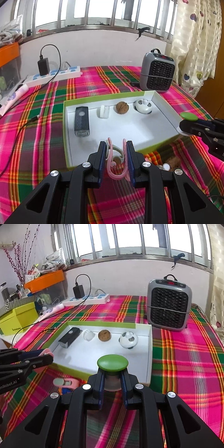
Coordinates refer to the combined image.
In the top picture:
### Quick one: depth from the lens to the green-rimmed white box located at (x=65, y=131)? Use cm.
16.6

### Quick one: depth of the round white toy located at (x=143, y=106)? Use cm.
25.0

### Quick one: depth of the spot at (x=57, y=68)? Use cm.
48.5

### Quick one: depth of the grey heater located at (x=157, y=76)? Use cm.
29.3

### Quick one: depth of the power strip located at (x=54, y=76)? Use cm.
34.5

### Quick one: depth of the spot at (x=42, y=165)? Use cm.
13.9

